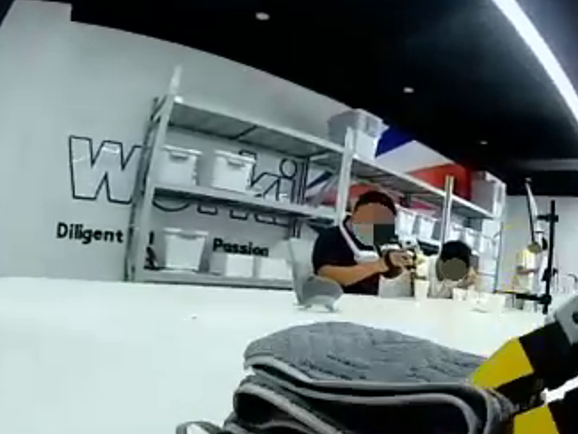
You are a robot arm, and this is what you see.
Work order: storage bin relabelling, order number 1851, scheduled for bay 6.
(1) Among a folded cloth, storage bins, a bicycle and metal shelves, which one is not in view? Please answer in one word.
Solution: Bicycle
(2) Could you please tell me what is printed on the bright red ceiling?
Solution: The ceiling is black, not red.
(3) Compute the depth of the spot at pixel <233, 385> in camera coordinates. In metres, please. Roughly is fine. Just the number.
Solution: 0.3
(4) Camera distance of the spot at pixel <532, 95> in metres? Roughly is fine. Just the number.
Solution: 3.0
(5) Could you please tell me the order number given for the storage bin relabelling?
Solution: The order number is 1851.
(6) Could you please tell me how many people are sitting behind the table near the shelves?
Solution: Two people are sitting there.
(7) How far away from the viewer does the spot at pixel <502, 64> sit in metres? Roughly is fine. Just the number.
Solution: 2.7
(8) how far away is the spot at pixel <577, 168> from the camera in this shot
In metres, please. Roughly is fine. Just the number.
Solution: 4.0
